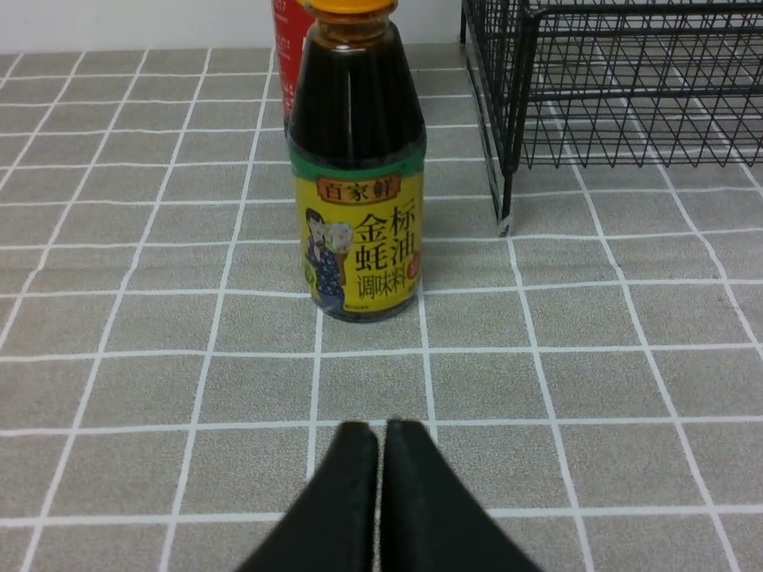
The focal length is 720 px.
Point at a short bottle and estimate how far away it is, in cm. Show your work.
Pixel: (357, 125)
Edge pixels: (291, 160), (424, 160)
Apparent size = 424 - 291 = 133 px
True size ≈ 5.4 cm
Depth = focal length × true size / apparent size = 720 × 5.4 / 133 = 29.2 cm
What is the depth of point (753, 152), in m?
0.440
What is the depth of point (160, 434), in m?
0.289
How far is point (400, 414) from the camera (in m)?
0.295
